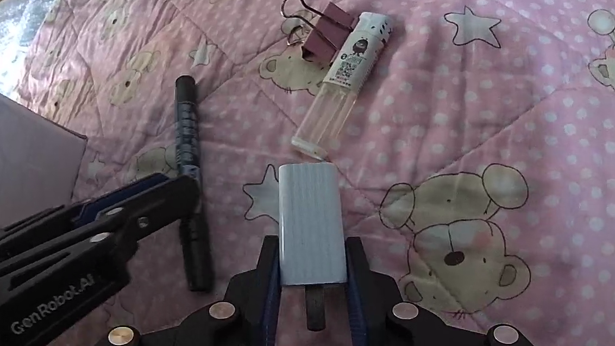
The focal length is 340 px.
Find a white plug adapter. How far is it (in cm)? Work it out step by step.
Position in the image: (312, 224)
Edge pixels: (279, 226), (341, 221)
Apparent span = sqrt((341 - 279)**2 + (226 - 221)**2) = 62 px
Physical span ~ 2.0 cm
Depth = focal length * physical span / apparent span = 340 * 2.0 / 62 = 11.0 cm
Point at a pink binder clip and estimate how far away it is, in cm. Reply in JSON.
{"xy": [327, 31], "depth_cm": 16.6}
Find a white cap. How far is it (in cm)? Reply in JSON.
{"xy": [375, 23], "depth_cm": 15.6}
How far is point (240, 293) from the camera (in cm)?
8.7
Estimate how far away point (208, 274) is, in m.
0.149
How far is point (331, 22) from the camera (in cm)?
16.6
